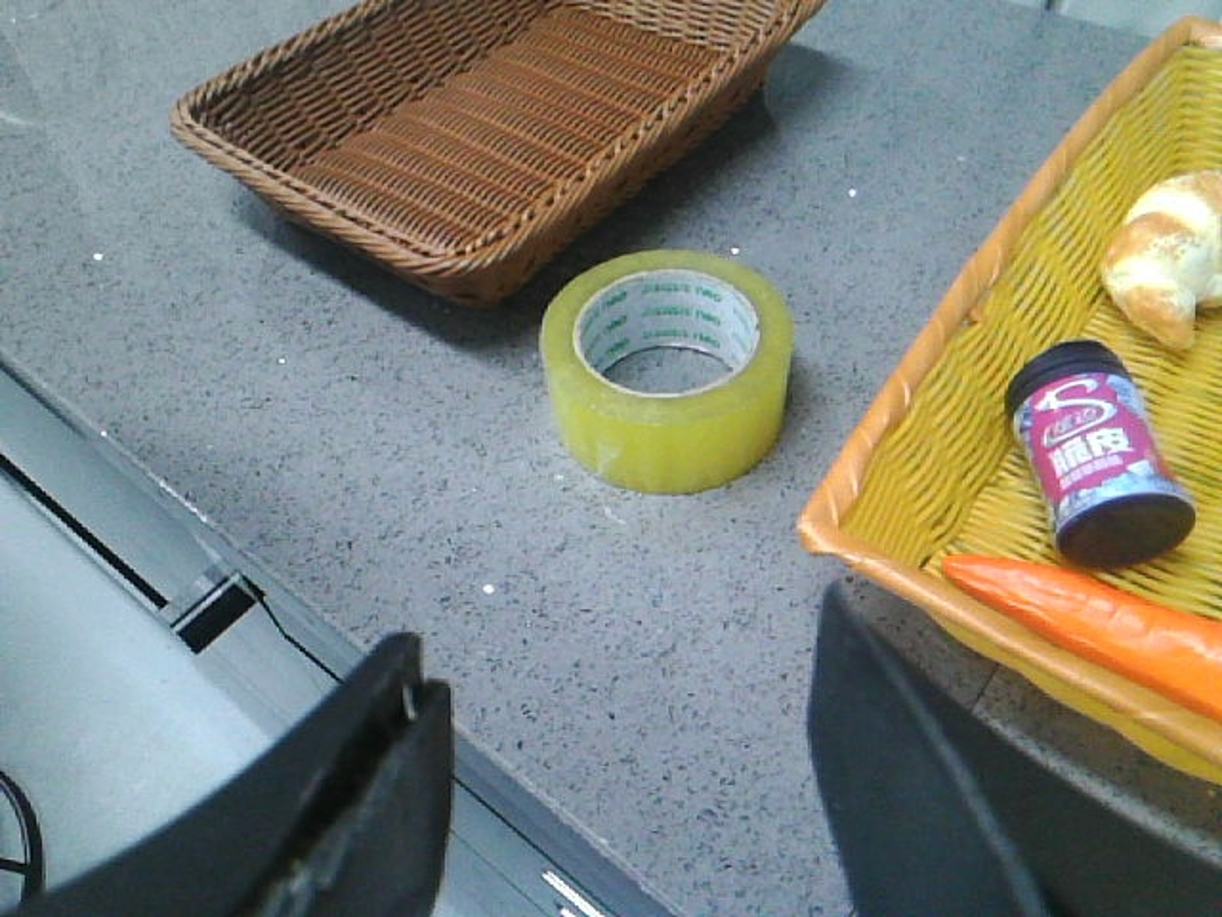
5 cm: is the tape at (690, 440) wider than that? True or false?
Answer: true
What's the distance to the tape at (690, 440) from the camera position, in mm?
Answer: The tape at (690, 440) sits about 387 mm away.
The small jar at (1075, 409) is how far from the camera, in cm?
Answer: It's about 36.1 cm away.
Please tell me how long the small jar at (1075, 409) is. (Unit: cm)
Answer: Approximately 8.7 cm.
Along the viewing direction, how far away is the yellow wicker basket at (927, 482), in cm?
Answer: The depth is 36.4 cm.
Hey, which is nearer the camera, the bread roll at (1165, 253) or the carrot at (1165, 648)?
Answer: The carrot, it seems.
